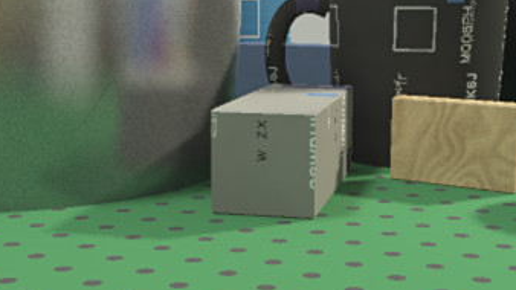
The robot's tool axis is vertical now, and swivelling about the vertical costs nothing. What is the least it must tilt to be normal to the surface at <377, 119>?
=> 87°
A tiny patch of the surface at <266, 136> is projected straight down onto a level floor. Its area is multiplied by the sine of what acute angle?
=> 0°
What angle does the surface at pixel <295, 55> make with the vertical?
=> 0°
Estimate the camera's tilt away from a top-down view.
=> 80°
